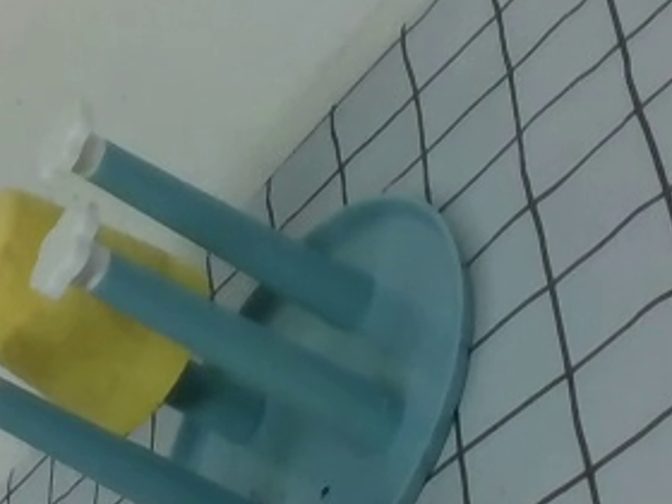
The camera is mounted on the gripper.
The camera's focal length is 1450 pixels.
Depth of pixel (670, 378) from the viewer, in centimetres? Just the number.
38.3
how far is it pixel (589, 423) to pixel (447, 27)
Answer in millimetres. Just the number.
212
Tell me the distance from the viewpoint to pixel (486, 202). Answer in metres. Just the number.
0.487
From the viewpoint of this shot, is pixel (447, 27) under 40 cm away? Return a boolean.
False
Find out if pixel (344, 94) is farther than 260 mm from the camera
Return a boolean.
True
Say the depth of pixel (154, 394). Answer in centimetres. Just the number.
48.1
